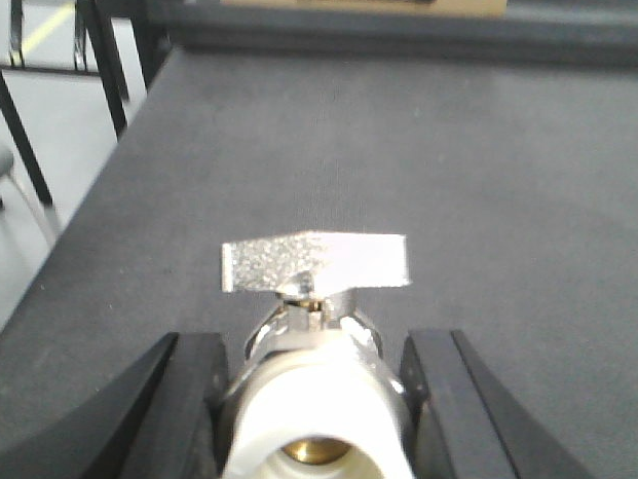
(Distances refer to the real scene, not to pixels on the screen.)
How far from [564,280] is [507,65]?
0.472 metres

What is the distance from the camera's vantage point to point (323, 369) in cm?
9.8

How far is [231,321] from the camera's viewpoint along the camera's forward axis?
45.6cm

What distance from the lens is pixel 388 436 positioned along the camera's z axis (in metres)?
0.091

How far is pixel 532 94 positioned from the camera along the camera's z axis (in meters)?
0.781

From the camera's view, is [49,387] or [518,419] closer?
[518,419]

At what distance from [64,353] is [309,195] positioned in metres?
0.300

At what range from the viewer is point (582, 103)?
76.7cm

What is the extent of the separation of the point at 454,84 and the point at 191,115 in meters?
0.409

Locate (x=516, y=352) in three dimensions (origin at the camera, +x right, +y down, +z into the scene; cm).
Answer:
(16.6, 9.5, 44.1)

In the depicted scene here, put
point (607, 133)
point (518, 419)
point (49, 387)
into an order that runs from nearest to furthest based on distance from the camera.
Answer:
point (518, 419) → point (49, 387) → point (607, 133)

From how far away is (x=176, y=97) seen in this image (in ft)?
2.529

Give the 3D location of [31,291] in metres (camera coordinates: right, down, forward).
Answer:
(-0.274, 0.049, 0.483)

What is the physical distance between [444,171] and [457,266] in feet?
0.548

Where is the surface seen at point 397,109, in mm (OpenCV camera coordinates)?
(115, -191, 743)

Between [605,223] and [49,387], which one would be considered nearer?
[49,387]

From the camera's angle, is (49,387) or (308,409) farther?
(49,387)

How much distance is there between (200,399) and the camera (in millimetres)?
91

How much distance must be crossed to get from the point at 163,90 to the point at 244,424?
2.559ft

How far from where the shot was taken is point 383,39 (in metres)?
0.804

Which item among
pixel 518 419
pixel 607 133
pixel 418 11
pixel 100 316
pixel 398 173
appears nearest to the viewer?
pixel 518 419

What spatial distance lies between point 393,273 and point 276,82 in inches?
28.51

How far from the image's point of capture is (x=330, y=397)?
3.68 inches
